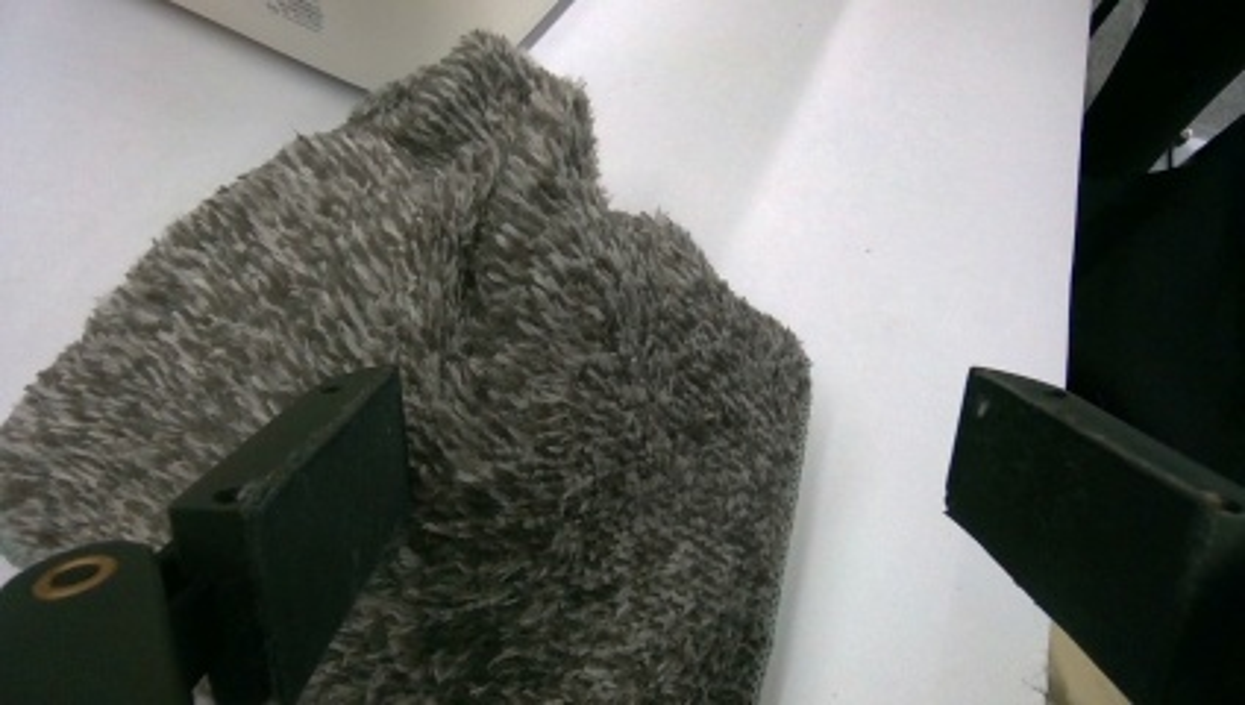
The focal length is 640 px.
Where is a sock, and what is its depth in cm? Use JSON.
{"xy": [485, 398], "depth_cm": 10.3}
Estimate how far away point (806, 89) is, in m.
0.234
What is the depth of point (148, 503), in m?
0.115
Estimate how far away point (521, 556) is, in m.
0.101
